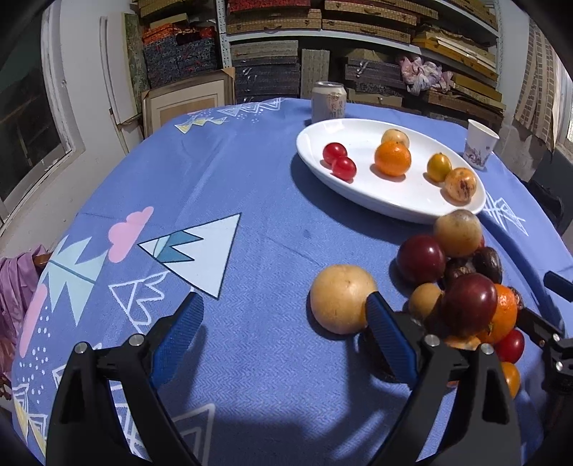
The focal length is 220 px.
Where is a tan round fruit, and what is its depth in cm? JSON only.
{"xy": [340, 297], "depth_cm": 11.8}
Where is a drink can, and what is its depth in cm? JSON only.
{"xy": [328, 102], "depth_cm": 32.6}
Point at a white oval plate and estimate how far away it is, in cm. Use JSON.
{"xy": [394, 209], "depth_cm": 16.3}
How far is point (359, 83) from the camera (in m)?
1.00
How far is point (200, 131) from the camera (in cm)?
39.7
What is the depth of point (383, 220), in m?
0.20
